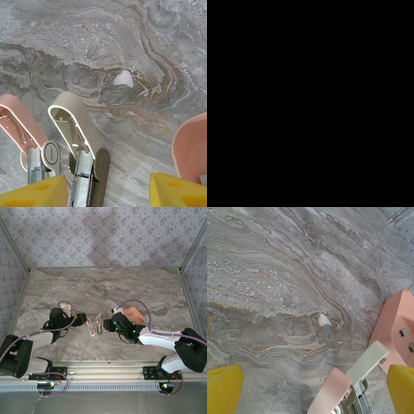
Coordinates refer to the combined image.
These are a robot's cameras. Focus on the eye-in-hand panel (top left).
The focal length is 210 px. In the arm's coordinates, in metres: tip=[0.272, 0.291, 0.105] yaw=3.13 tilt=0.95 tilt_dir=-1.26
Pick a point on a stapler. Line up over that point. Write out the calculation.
Stapler: at (78, 153)
Going straight down, the gripper lands at: (154, 192)
Error right in the picture ≈ -0.054 m
Error up in the picture ≈ 0.031 m
Picture right, in the arm's axes = (cos(yaw), sin(yaw)) = (cos(3.13), sin(3.13)) = (-1.000, 0.012)
Picture up, in the arm's axes = (-sin(yaw), cos(yaw)) = (-0.012, -1.000)
Move = error right * picture right + error up * picture up = -0.054 * (-1.000, 0.012) + 0.031 * (-0.012, -1.000) = (0.054, -0.032) m
Goal = tip + move = (0.272, 0.291) + (0.054, -0.032) = (0.326, 0.259) m
Distance to move = sqrt(0.054^2 + (-0.032)^2) = 0.063 m
Lined up to begin with (within 0.02 m)? 0.063 >= 0.02, so no
